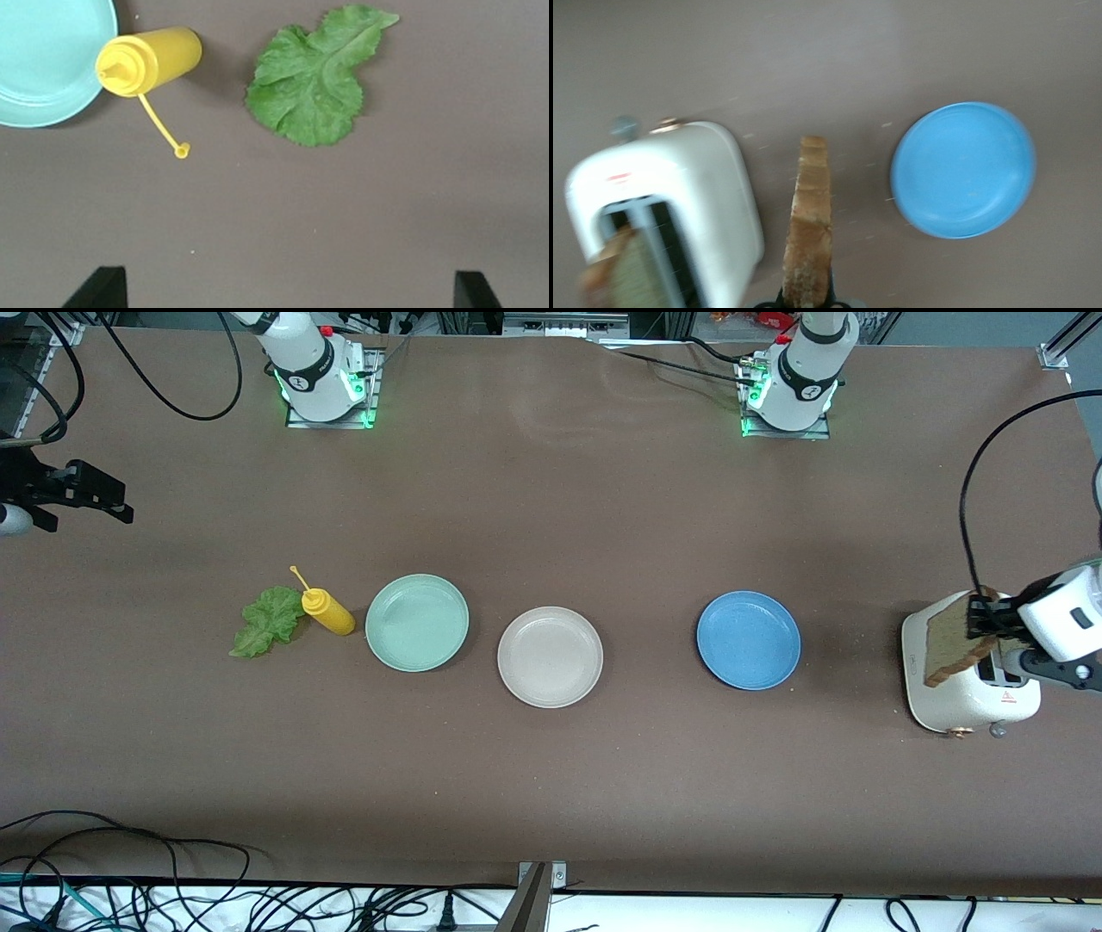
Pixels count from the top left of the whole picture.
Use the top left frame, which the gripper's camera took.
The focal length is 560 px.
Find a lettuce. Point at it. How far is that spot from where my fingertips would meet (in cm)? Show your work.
Where the fingertips would meet: pixel (295, 283), depth ≈ 16.4 cm
Lettuce: pixel (318, 75), depth ≈ 54.9 cm
Ahead = object depth − fingertip depth = 54.9 − 16.4 = 38.5 cm
Right of the fingertips ≈ -0.3 cm
Down from the fingertips ≈ -6.4 cm
Straight-line distance = √(ahead² + right² + down²) = √(38.5² + (-0.3)² + (-6.4)²) = 39.0 cm
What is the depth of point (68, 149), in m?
0.583
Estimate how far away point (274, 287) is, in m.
0.603
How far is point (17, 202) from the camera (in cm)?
59.5
